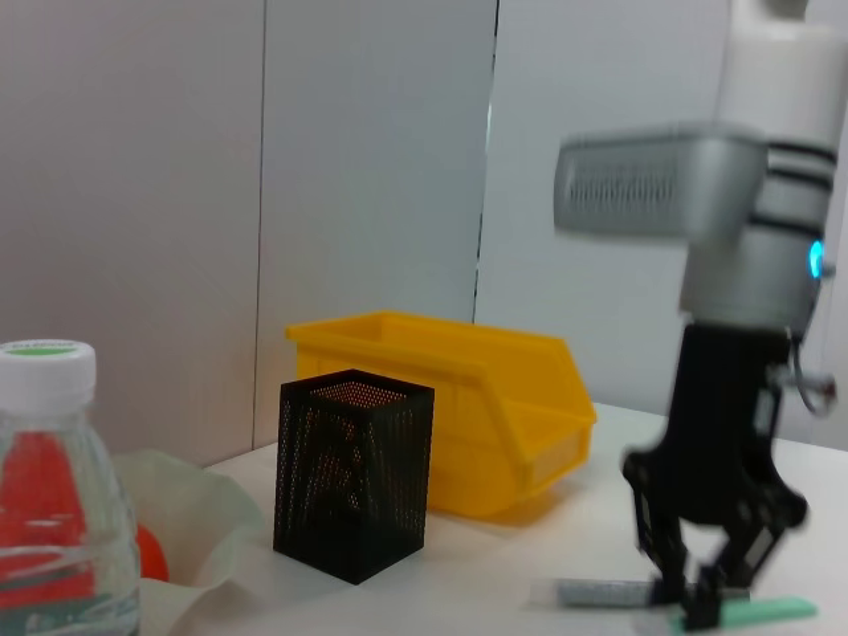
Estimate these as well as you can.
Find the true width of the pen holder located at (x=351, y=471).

~9.7 cm

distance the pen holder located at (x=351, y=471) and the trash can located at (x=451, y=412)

~12.0 cm

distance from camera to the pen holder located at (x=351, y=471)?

~47.7 cm

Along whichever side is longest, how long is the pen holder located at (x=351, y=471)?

~13.9 cm

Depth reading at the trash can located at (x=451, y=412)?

~57.6 cm

